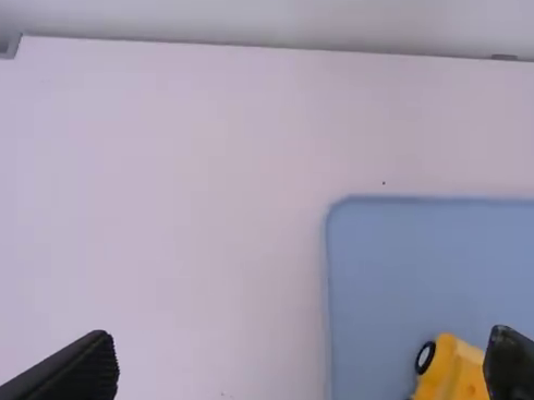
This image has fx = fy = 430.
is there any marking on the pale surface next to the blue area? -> yes, there's a tiny dark speck on it just above the blue area.
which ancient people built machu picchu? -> the inca
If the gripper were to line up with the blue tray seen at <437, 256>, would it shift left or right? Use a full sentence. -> To center on the blue tray seen at <437, 256>, the arm must translate right.
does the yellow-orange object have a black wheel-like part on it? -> yes, there's a round black wheel-like part on its side.
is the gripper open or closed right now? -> wide open
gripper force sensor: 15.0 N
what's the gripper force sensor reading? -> the gripper force sensor reads 15.0 N.
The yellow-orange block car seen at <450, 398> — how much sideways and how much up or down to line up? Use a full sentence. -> Getting the TCP in line with the yellow-orange block car seen at <450, 398> takes 4.2 inches to the right and 7.2 inches down.
